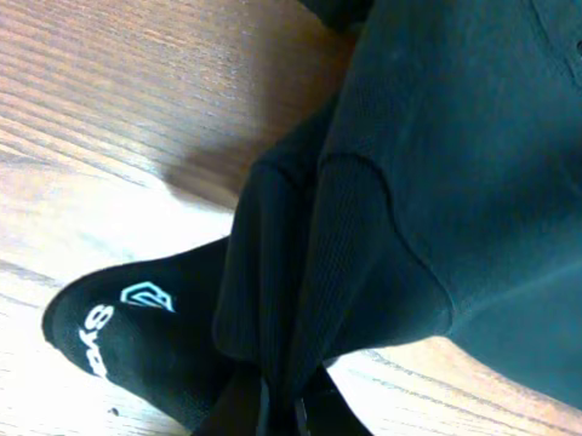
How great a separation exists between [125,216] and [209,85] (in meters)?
0.086

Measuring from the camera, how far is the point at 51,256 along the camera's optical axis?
0.221 m

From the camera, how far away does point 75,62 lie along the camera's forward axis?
0.657 feet

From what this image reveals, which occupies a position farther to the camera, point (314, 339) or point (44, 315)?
point (44, 315)

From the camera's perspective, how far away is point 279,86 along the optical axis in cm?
21.1

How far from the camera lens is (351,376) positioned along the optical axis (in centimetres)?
25.2

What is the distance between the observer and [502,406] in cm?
26.5

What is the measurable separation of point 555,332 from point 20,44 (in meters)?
0.345

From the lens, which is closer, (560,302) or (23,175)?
(23,175)

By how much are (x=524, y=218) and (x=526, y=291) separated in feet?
0.149

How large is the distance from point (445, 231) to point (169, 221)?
0.149 metres

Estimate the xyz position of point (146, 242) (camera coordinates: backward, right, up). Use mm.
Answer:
(-224, -83, -14)

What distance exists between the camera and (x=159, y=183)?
217 millimetres

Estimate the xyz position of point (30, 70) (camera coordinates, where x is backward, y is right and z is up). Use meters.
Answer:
(-0.199, -0.135, 0.077)

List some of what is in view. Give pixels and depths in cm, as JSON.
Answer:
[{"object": "T-shirt", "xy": [472, 182], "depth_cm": 20.4}]

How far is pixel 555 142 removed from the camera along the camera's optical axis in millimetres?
214

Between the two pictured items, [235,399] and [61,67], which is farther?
[61,67]

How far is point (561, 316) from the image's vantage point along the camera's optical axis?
24.0cm
